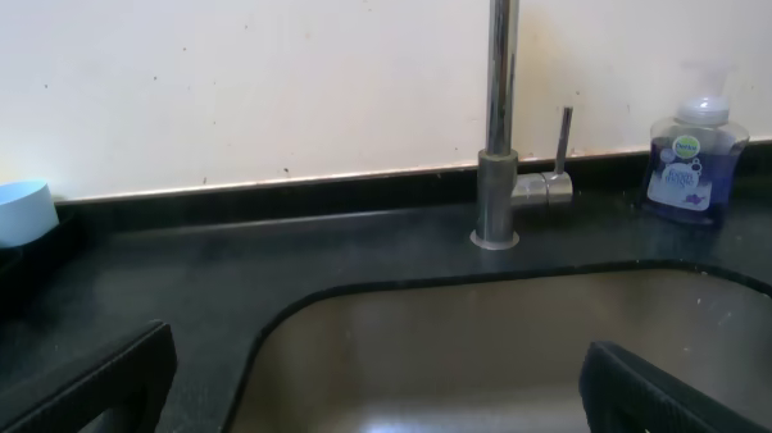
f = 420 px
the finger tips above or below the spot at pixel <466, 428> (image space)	Above
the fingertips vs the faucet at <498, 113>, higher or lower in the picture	Lower
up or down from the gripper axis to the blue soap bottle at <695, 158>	Down
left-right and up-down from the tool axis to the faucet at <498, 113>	Right: 101 millimetres; down: 27 millimetres
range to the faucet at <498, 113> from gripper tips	318 millimetres
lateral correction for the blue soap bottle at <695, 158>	Right
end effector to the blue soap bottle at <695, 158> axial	319 millimetres
